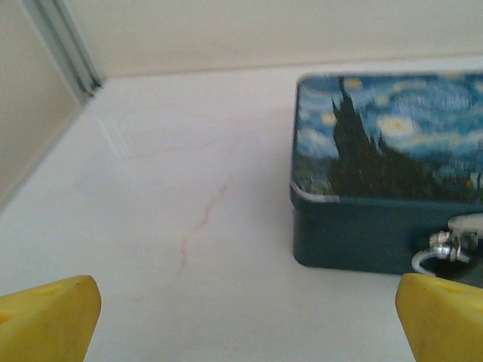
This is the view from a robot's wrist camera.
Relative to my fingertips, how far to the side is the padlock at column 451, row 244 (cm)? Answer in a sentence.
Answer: Measured sideways from the fingers, the position of the padlock at column 451, row 244 is 10.7 cm to the right.
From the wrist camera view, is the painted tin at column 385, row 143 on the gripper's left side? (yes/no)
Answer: no
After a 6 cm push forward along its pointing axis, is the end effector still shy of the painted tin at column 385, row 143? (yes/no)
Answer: yes
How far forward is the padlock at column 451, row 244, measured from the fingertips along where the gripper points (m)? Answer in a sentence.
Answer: The forward offset of the padlock at column 451, row 244 from the gripper's fingertips along the tool axis is 0.055 m.
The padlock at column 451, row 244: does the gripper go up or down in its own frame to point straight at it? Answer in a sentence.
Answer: In the gripper's own frame, the vertical direction toward the padlock at column 451, row 244 is down.
